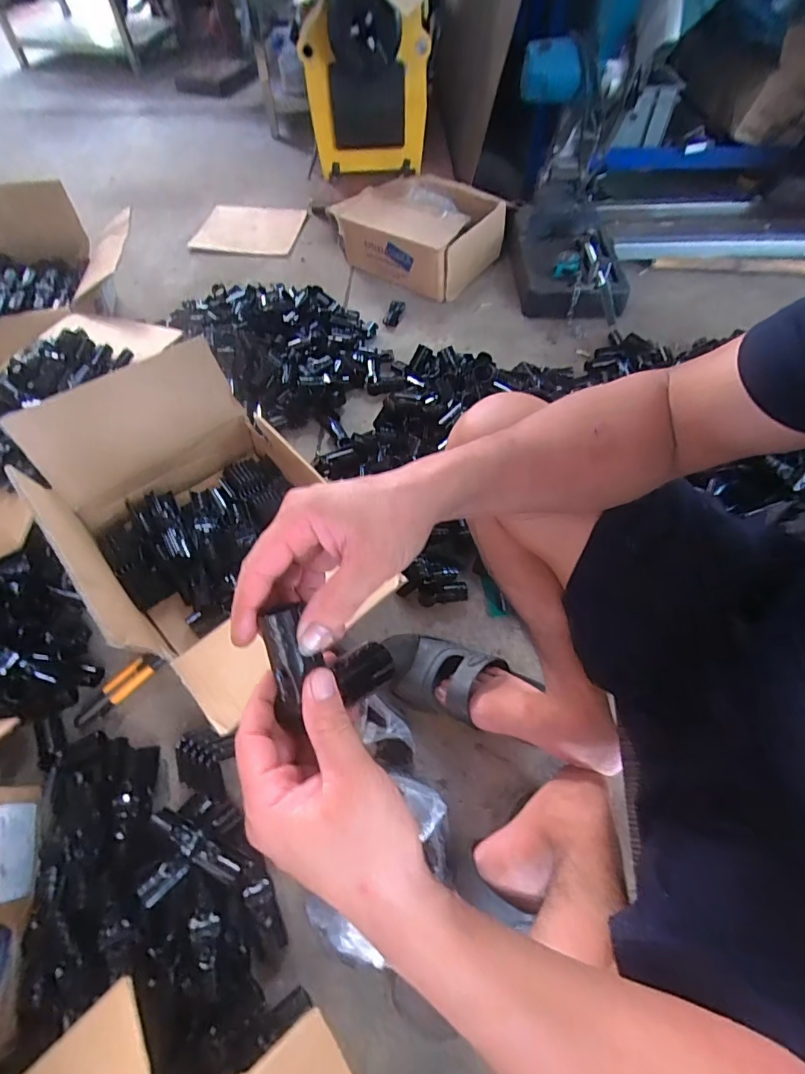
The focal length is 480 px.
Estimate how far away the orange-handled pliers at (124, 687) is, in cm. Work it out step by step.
Opposite edges: (74, 725), (157, 657)
Actual span parallel to the image plane ≈ 16.3 cm
Apparent span = √((157 - 74)² + (725 - 657)²) = 107 px
Distance from the camera = focal length × actual span / apparent span = 480 × 16.3 / 107 = 73.1 cm
